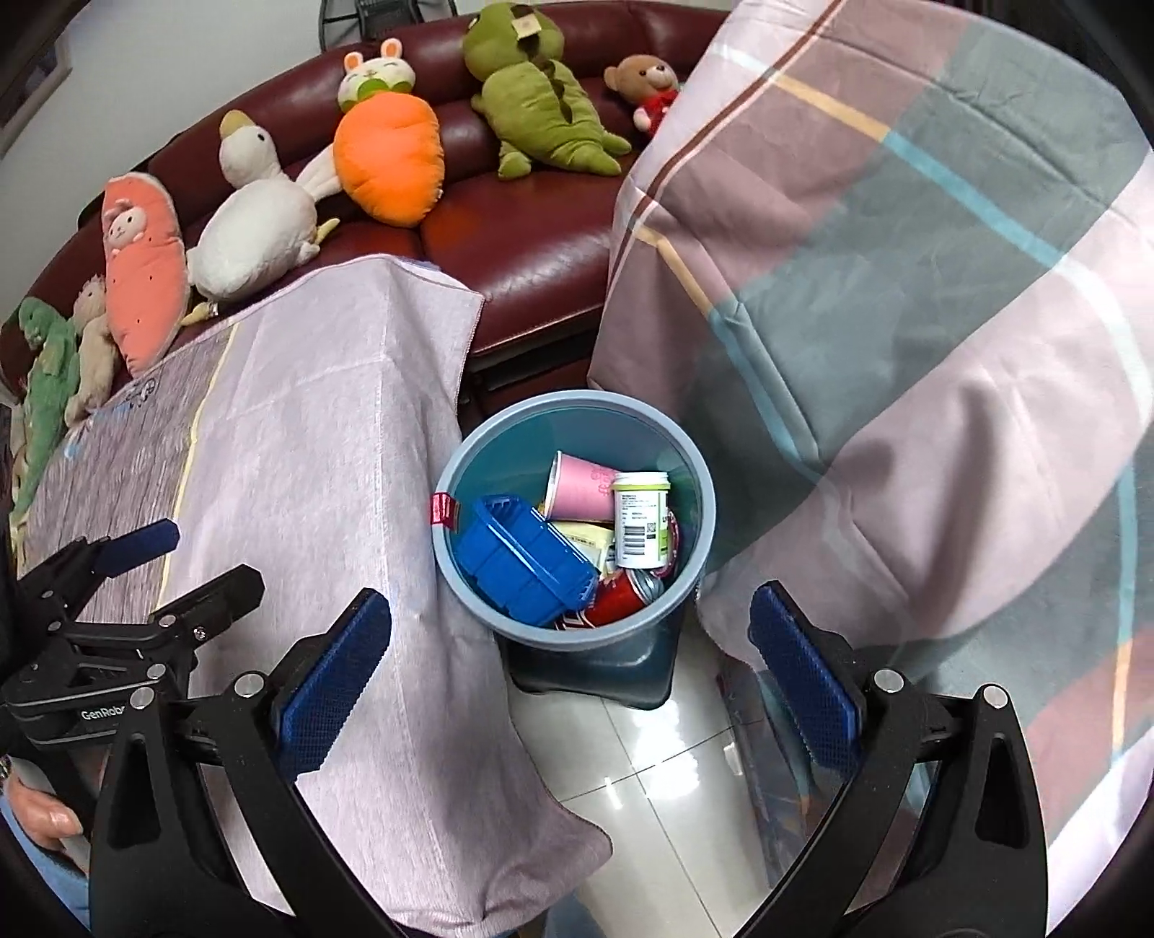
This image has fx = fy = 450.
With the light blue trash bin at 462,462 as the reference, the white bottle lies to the right in the picture.
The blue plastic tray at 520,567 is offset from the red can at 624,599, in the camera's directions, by 88mm to the left, 43mm up and 54mm back.
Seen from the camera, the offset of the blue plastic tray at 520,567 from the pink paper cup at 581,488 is 49mm to the left, 56mm down and 102mm back.
